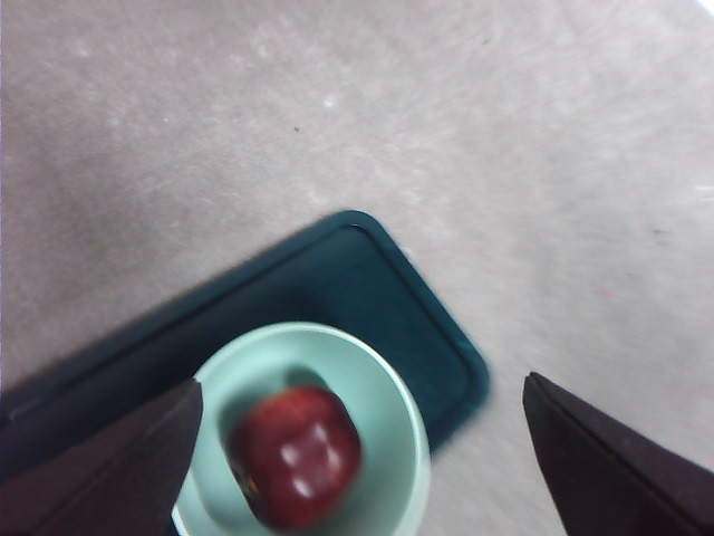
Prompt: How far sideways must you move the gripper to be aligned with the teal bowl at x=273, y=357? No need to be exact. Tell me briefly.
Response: Maybe 5 cm left.

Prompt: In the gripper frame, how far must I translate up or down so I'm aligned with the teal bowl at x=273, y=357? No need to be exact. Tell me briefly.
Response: Go 7 cm down.

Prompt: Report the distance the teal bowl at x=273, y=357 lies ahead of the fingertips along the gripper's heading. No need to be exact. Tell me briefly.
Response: Estimated 14 cm.

